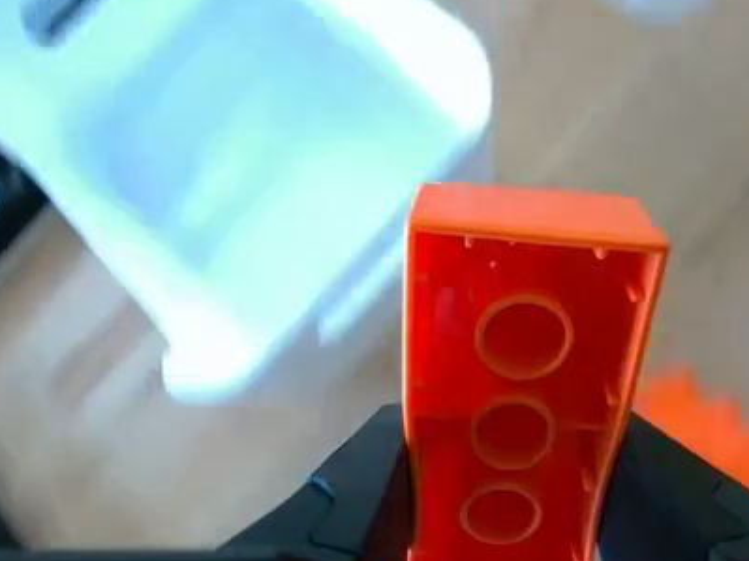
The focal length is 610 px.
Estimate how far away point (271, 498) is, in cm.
25.1
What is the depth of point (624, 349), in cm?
7.9
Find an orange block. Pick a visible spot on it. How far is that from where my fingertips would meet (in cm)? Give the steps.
Where the fingertips would meet: pixel (501, 436), depth ≈ 11.0 cm
Orange block: pixel (535, 259), depth ≈ 7.5 cm
Forward = object depth - fingertip depth = 7.5 - 11.0 = -3.5 cm
Right of the fingertips ≈ 0.1 cm
Down from the fingertips ≈ -2.8 cm
Distance = sqrt(forward^2 + right^2 + down^2) = sqrt((-3.5)^2 + 0.1^2 + (-2.8)^2) = 4.5 cm
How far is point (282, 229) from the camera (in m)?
0.273
